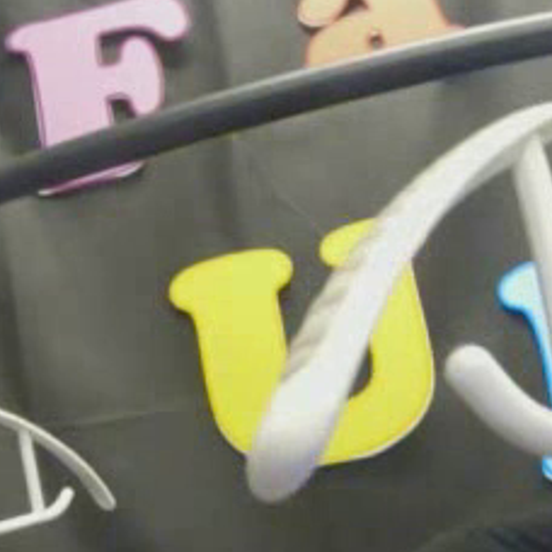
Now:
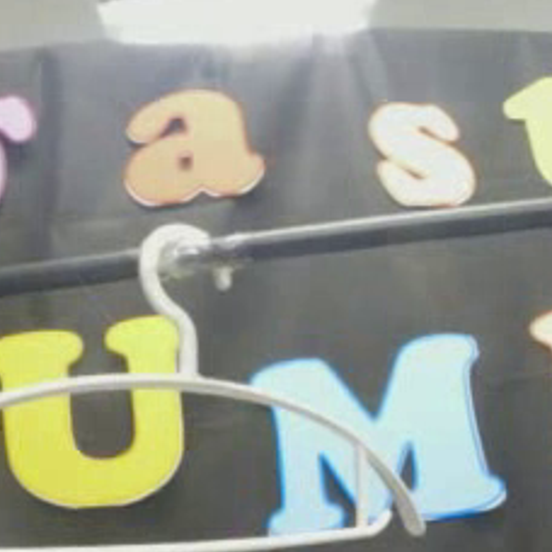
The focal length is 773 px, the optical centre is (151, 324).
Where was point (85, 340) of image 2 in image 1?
[294, 257]
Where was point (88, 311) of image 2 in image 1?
[290, 221]
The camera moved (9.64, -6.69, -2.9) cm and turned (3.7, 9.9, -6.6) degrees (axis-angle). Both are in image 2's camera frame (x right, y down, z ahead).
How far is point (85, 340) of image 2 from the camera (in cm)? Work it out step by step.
Match in image 1: (294, 257)
Lens distortion: too large to triangulate
Estimated depth ≈ 114.8 cm
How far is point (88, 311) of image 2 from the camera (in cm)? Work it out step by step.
Match in image 1: (290, 221)
Lens distortion: too large to triangulate
Estimated depth ≈ 115.9 cm
